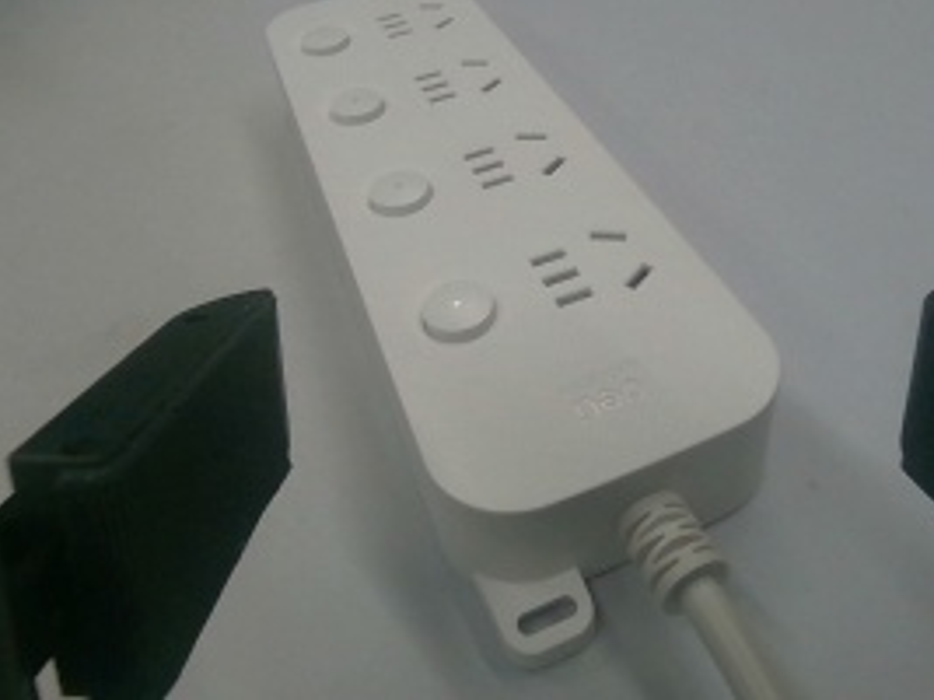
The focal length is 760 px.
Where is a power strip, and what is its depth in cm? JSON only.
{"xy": [578, 358], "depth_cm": 14.0}
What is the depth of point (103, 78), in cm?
29.3
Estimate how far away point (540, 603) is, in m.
0.130
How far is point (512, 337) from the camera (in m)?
0.145
